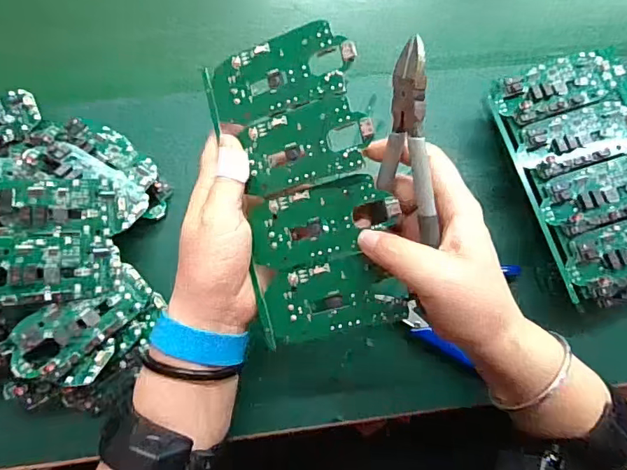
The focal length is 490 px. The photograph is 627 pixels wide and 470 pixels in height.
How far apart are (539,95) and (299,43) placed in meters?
0.21

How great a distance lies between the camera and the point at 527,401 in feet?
0.96

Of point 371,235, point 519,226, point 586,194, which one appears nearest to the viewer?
point 371,235

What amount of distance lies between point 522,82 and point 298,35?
0.664ft

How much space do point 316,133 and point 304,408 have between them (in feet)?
0.72

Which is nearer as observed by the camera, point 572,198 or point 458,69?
point 572,198

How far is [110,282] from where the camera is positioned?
1.254 ft

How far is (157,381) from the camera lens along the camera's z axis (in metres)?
0.32

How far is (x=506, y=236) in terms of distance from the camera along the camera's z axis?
428mm

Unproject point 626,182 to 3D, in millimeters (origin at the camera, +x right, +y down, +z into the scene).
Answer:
(242, -41, 364)

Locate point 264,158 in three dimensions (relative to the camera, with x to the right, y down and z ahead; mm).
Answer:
(-31, -49, 316)

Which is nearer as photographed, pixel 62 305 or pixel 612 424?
pixel 612 424

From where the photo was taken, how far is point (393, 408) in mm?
386

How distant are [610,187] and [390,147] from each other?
198mm

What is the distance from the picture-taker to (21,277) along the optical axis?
1.156 feet

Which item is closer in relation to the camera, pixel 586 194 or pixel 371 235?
pixel 371 235

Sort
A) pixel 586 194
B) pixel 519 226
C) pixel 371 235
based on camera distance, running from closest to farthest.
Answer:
pixel 371 235 < pixel 586 194 < pixel 519 226

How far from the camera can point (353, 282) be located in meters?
0.31

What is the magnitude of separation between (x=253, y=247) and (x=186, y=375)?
9.0cm

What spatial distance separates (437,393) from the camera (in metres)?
0.38

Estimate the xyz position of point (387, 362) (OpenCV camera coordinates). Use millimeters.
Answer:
(60, 102, 395)

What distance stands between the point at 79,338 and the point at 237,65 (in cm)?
22.3

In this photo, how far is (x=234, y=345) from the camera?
1.062 ft
